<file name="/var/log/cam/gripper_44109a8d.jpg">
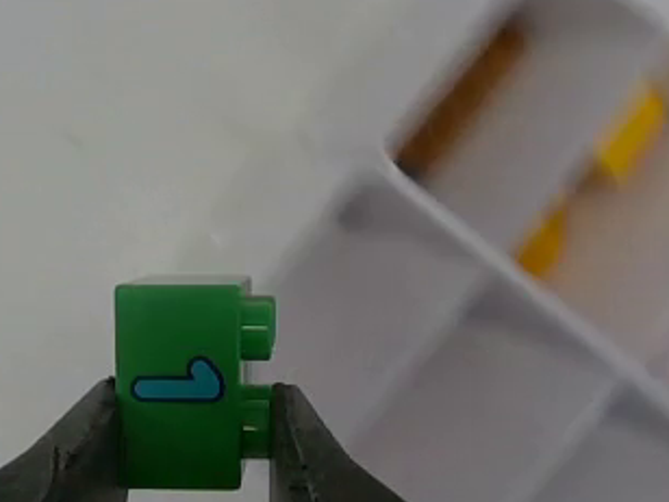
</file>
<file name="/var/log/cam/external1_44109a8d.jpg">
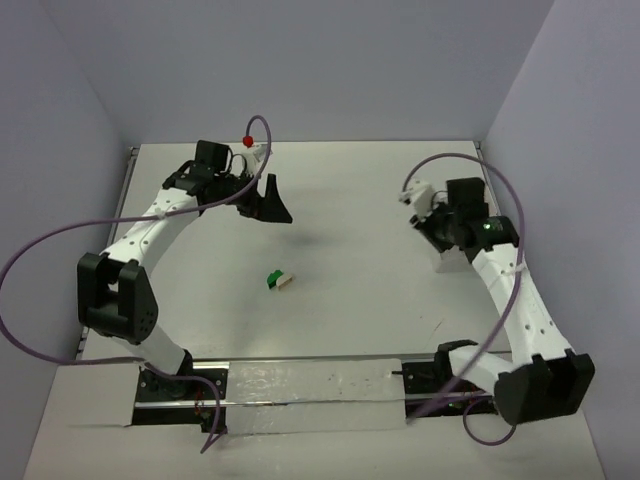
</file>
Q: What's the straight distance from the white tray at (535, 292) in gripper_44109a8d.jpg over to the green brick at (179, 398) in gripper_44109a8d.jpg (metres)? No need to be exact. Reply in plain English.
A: ~0.17 meters
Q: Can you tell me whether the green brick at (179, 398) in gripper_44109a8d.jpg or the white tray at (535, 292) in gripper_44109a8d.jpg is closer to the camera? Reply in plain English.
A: The green brick is nearer the lens.
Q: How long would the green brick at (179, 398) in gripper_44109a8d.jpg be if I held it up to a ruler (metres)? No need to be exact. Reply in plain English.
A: That's around 0.03 meters.
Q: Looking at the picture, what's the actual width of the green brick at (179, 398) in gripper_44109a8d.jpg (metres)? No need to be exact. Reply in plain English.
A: Something like 0.02 meters.
